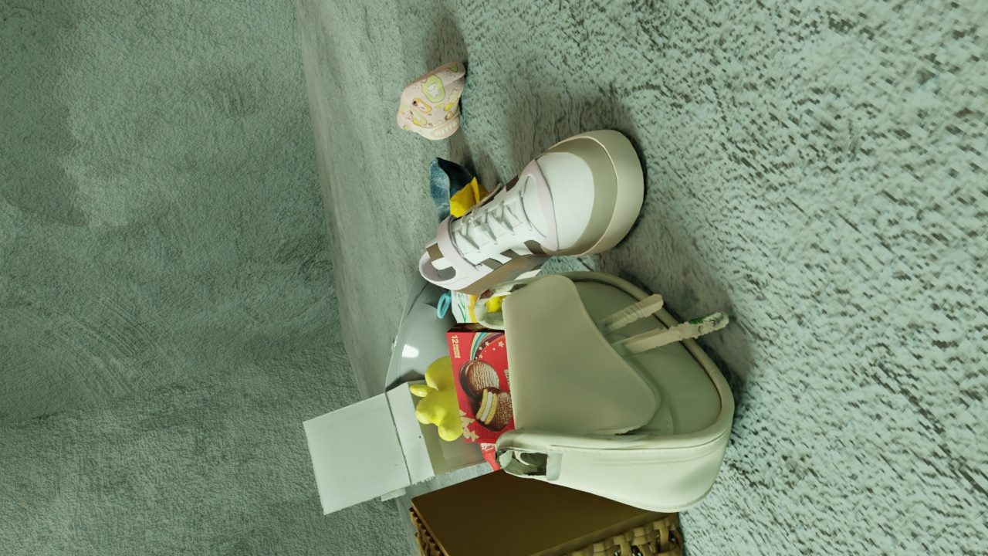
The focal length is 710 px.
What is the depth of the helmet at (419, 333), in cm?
126.7
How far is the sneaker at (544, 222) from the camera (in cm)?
69.0
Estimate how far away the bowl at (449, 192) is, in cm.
103.8
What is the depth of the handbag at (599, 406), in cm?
58.2
